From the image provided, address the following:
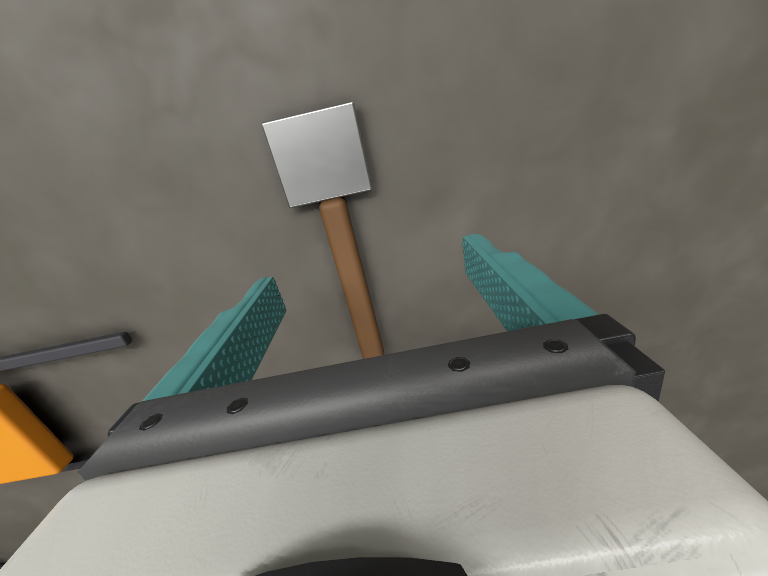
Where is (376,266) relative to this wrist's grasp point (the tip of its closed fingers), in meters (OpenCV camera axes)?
(0.002, -0.008, 0.043)

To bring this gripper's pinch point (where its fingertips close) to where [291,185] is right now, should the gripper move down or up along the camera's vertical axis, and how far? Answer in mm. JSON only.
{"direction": "up", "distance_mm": 56}

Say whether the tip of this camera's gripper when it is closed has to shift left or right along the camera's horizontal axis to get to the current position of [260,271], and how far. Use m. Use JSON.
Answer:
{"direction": "left", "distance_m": 0.082}

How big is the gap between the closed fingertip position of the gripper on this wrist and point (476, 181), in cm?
9.4

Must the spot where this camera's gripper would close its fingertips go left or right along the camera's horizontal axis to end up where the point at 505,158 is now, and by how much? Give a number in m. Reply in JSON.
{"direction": "right", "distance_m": 0.085}

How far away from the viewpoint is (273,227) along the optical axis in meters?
0.213

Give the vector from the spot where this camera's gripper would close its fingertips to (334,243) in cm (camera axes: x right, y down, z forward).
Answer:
(-2.5, -2.2, 2.2)

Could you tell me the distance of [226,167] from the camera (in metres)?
0.196

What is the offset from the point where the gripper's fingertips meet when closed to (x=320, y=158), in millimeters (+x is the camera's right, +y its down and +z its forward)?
(-30, -70, 3)

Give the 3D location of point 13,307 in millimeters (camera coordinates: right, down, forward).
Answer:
(-275, 14, 232)

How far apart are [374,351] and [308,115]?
167 millimetres

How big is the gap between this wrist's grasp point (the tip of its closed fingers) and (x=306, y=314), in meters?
0.083

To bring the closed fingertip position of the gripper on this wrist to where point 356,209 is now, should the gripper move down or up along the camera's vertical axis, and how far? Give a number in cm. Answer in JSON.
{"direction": "up", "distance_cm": 4.5}

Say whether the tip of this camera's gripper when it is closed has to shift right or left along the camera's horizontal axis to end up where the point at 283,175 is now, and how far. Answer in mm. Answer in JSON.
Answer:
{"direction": "left", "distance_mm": 54}

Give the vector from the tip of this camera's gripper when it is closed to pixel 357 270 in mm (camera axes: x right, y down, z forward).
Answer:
(-10, -4, 31)

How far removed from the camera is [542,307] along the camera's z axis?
0.100 m

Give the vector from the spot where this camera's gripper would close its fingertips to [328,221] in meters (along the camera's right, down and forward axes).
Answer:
(-0.028, -0.035, 0.016)

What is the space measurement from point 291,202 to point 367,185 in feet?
0.162

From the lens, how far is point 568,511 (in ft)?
0.128
